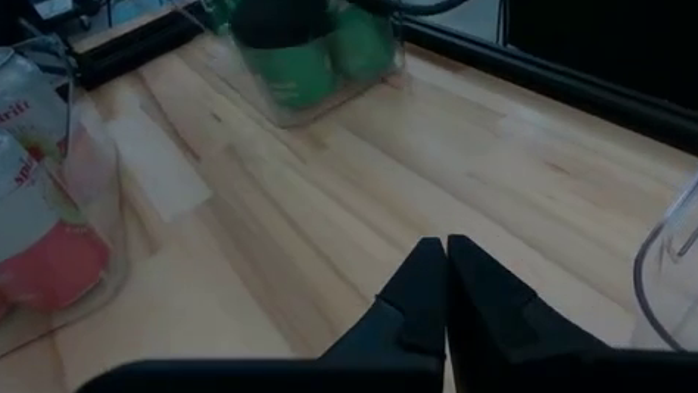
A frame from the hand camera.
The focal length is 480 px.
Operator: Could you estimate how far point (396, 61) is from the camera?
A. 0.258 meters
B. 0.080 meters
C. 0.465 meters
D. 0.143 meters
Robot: C
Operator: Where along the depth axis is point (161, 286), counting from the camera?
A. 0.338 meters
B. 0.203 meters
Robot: A
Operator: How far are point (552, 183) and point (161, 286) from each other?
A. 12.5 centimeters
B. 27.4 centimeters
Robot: B
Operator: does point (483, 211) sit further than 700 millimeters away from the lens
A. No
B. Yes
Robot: A
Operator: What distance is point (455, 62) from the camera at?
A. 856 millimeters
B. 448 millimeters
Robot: B
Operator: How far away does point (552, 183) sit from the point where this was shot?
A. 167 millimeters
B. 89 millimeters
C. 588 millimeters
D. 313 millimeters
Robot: D
